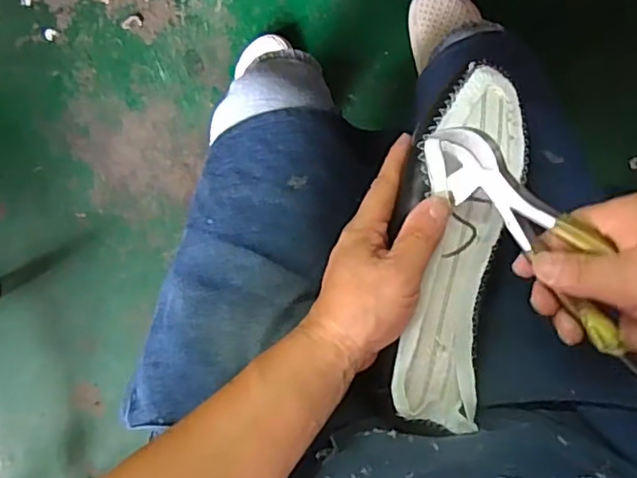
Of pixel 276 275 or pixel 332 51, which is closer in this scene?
pixel 276 275

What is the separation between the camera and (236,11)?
98.8cm

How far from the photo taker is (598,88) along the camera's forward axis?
3.084 feet

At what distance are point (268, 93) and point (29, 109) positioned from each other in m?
0.753

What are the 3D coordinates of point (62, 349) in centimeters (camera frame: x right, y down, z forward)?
(-44.8, 19.2, 103.3)

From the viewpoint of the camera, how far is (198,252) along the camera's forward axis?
1.459 feet

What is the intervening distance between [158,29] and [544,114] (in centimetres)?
67.0

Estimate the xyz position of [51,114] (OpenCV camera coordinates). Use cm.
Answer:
(-47.5, -22.2, 102.9)

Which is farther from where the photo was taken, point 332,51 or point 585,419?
point 332,51

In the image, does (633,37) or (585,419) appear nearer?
(585,419)

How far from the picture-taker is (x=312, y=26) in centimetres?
97.6

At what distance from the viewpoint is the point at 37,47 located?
1.030 m

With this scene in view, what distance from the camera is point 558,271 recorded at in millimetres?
332

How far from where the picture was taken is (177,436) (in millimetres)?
334

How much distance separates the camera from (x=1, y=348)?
1077mm

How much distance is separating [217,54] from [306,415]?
0.779 meters

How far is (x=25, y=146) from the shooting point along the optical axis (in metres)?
1.039

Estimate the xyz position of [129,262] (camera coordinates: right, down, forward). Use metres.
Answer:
(-0.332, 0.041, 1.031)

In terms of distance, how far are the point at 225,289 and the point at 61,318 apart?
2.376 feet

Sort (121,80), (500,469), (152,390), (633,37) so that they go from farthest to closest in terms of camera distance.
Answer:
(121,80) → (633,37) → (152,390) → (500,469)

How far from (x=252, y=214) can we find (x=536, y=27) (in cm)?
72.4

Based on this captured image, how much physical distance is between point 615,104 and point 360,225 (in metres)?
0.727

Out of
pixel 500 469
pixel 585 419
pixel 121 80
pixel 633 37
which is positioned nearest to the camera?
pixel 500 469
